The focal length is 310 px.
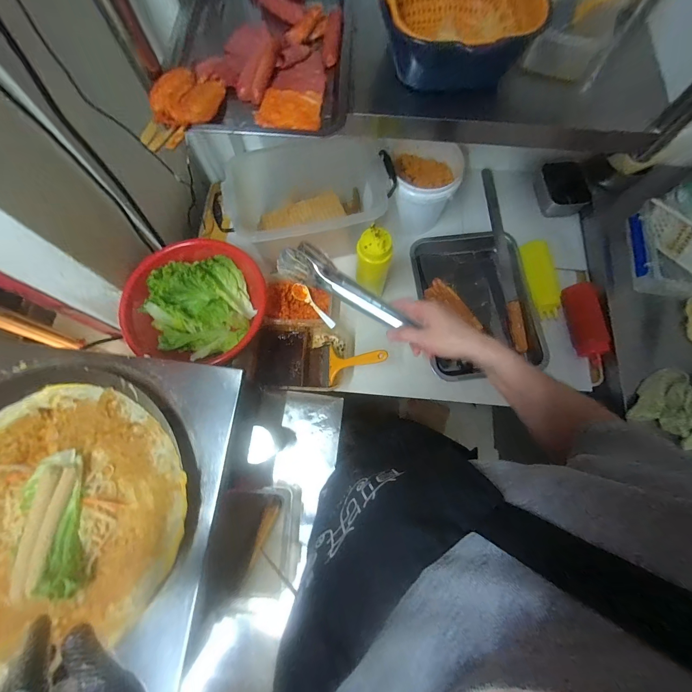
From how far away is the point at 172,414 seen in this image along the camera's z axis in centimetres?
50.0

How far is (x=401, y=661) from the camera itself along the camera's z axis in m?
0.19

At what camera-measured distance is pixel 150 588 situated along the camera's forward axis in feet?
1.36

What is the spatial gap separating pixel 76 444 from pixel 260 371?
32.7cm

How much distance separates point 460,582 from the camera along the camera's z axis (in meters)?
0.19

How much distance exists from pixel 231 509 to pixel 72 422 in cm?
29.7

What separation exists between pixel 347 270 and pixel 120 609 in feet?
2.36

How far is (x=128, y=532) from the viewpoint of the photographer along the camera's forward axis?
424 millimetres

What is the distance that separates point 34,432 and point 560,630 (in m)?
0.63

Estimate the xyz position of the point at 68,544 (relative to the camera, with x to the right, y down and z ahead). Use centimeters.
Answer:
(-35.5, 25.4, 40.1)

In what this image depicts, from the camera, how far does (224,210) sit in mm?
664

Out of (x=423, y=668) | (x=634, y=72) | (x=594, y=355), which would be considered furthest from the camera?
(x=594, y=355)

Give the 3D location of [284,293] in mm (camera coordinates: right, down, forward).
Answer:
(-144, -121, 731)

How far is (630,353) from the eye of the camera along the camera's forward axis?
2.644ft

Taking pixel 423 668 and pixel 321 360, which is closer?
pixel 423 668

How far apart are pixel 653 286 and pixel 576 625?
0.81m

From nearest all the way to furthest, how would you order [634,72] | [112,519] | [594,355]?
[112,519] < [634,72] < [594,355]

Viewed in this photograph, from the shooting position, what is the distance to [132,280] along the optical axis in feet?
2.12

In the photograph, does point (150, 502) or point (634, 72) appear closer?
point (150, 502)

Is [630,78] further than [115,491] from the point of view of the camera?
Yes

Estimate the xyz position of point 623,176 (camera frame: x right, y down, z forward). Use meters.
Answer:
(0.663, -0.406, 0.751)

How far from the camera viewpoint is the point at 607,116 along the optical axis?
2.020ft

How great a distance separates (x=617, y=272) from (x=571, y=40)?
0.49 m
